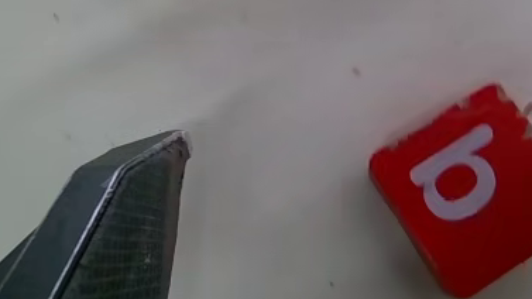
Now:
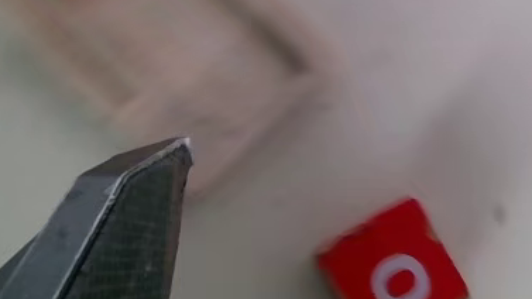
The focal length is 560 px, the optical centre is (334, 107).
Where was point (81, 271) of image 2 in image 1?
on the gripper
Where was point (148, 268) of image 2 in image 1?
on the gripper
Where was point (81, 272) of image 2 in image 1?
on the gripper
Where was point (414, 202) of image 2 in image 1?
moved
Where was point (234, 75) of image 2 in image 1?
out of view
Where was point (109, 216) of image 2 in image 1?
on the gripper
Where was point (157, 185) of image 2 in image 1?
on the gripper
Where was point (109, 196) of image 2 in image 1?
on the gripper
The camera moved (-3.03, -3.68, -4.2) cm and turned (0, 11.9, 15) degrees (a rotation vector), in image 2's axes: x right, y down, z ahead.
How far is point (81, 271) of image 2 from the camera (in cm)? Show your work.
In image 1: it moves with the camera, so can't triangulate
Estimated depth ≈ 6.1 cm
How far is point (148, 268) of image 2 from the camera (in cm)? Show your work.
In image 1: it moves with the camera, so can't triangulate
Estimated depth ≈ 7.9 cm
